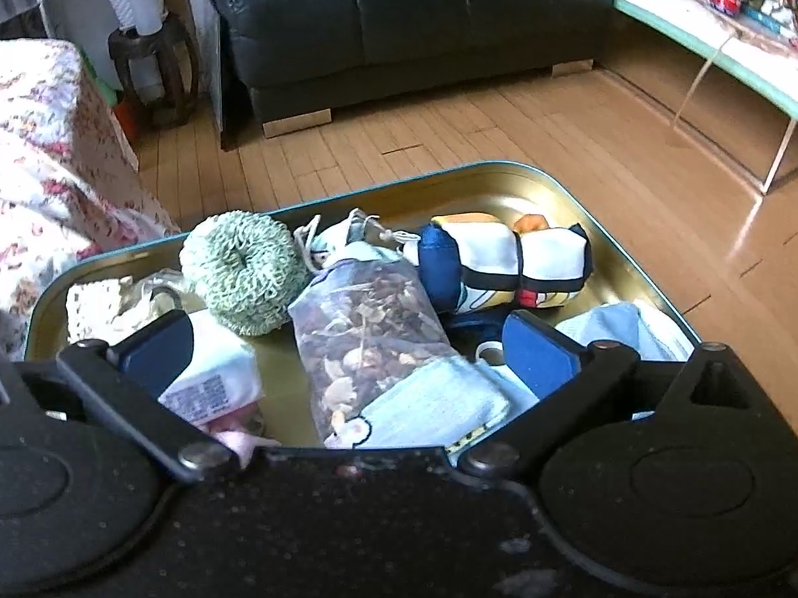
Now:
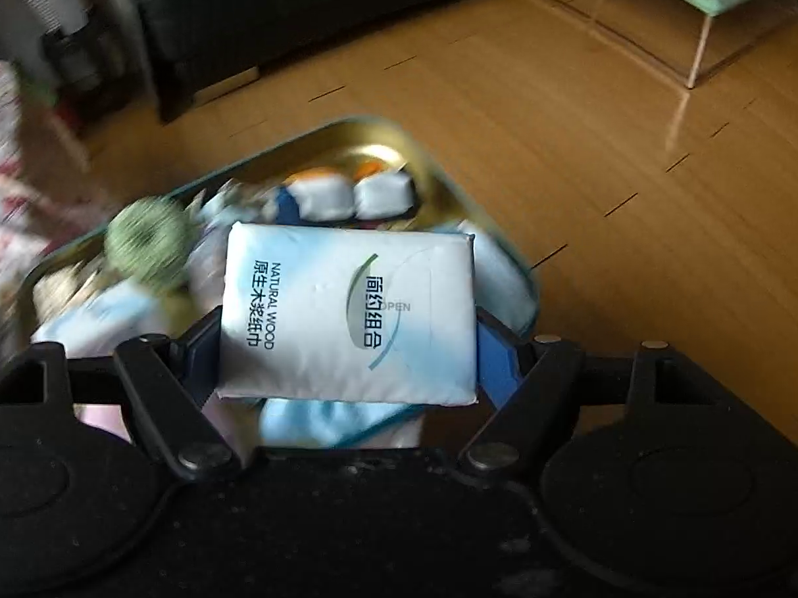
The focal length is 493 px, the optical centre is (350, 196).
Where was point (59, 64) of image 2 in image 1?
[124, 66]
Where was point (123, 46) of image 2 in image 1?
[194, 62]
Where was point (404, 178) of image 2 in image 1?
[579, 238]
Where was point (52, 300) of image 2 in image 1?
[90, 314]
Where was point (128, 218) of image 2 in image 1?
[216, 232]
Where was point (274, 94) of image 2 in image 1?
[346, 141]
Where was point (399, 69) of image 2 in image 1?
[479, 137]
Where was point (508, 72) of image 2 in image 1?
[590, 156]
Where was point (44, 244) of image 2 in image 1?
[83, 244]
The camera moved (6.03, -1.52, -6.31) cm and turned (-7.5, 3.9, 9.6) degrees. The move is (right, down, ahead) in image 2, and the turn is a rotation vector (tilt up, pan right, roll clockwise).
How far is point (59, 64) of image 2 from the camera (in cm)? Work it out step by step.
Match in image 1: (124, 66)
Lens distortion: too large to triangulate
Depth ≈ 98.7 cm
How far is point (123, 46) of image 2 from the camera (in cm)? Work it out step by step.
Match in image 1: (194, 62)
Lens distortion: too large to triangulate
Depth ≈ 110.5 cm
